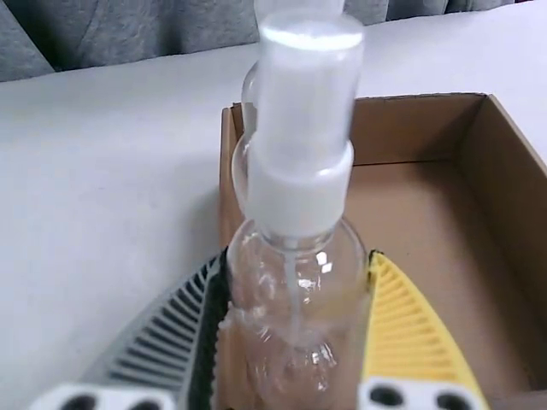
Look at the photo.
The camera's distance to the spot at pixel (534, 87) comes out to 32 centimetres.
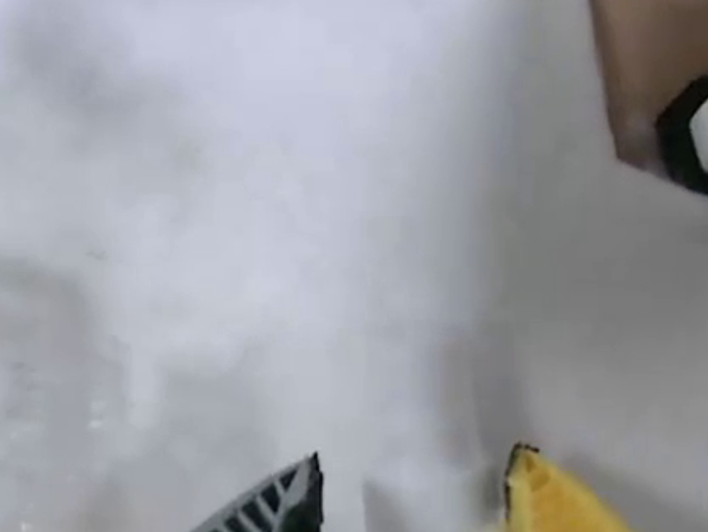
The camera's distance to the spot at pixel (275, 315) comes out to 16 centimetres.
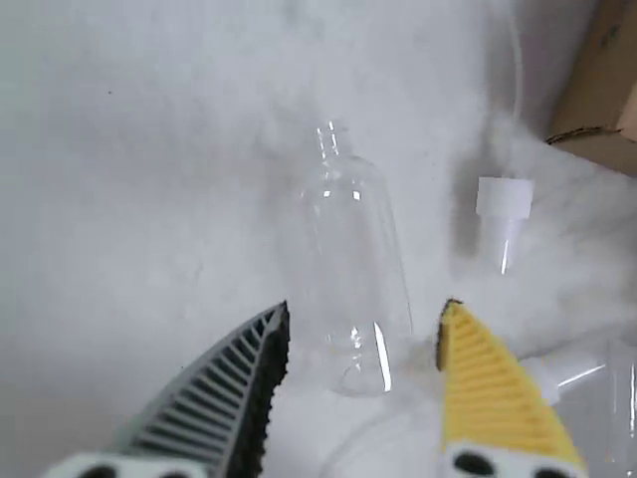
The camera's distance to the spot at pixel (367, 259) comes out to 21 centimetres.
